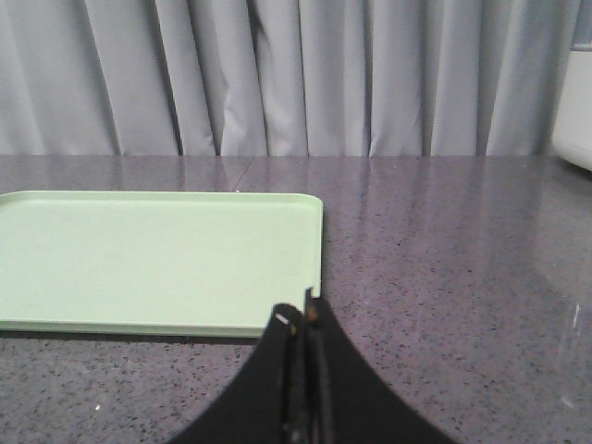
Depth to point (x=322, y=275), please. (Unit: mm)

364 millimeters

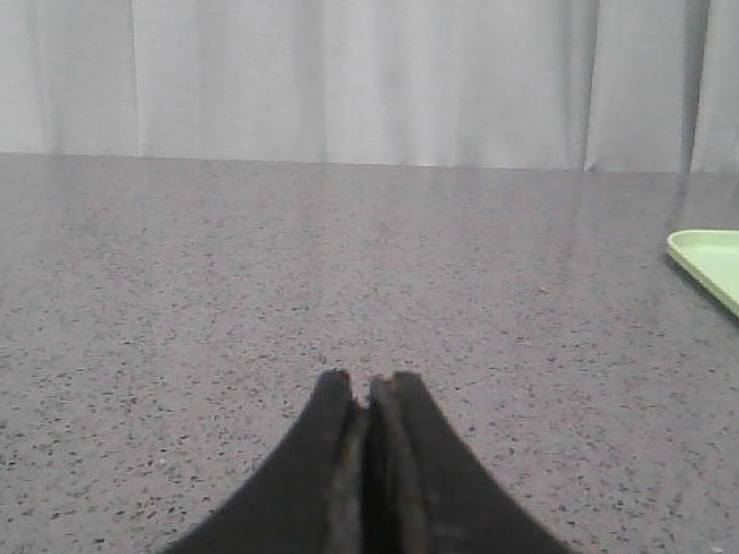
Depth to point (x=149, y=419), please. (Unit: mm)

317 millimeters

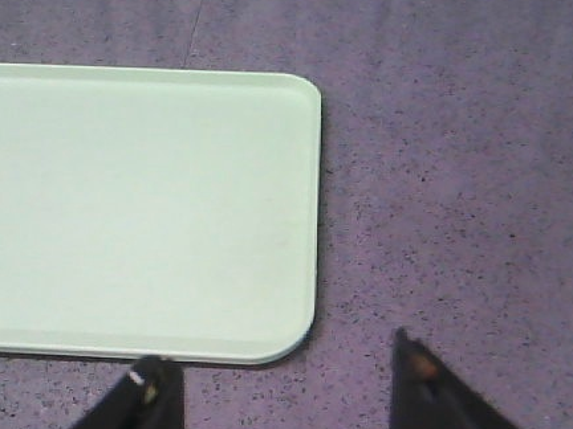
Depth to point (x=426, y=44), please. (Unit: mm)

561 millimeters

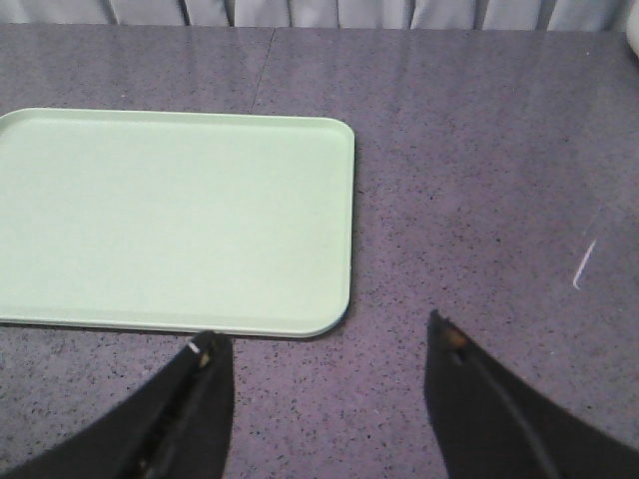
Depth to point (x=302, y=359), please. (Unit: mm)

328 millimeters

